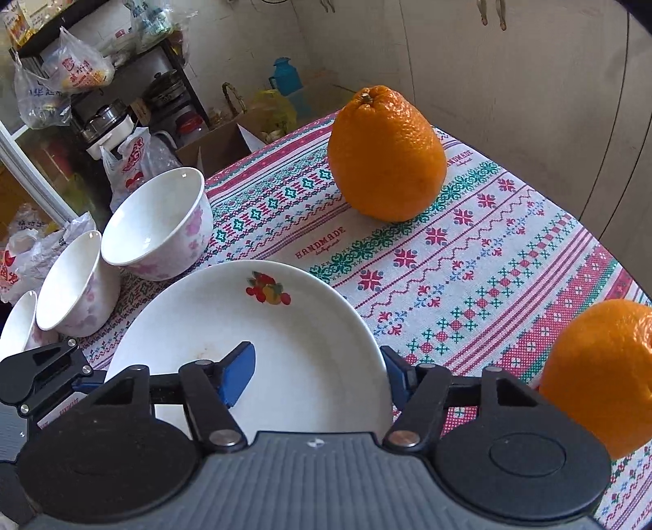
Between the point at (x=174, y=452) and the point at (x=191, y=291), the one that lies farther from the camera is the point at (x=191, y=291).
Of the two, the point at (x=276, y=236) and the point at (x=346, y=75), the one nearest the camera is the point at (x=276, y=236).
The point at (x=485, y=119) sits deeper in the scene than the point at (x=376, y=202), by 54 cm.
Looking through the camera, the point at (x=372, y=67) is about 103 cm away.
